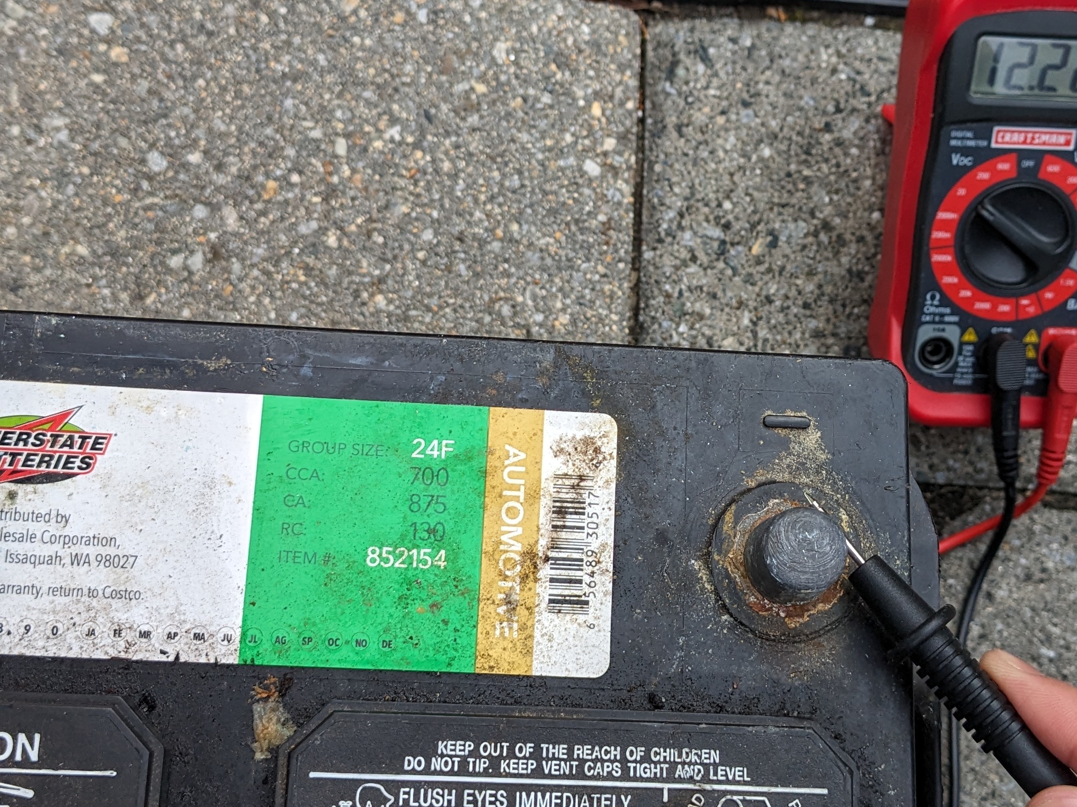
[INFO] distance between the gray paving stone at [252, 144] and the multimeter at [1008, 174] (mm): 216
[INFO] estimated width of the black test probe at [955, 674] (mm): 12
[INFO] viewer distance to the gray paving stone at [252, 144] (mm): 413
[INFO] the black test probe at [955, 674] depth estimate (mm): 306
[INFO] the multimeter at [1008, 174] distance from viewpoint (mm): 371
